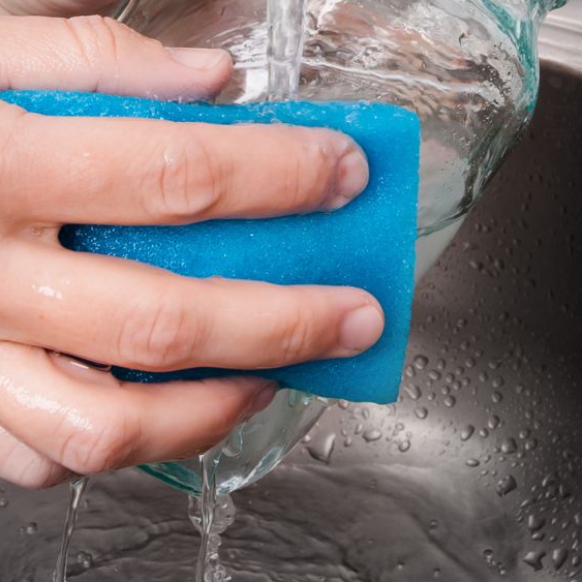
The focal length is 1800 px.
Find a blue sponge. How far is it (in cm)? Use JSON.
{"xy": [284, 239], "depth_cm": 37.4}
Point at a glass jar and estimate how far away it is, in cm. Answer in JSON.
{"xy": [386, 24], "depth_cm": 42.1}
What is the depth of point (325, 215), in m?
0.376
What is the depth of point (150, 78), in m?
0.382
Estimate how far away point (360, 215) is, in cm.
37.6
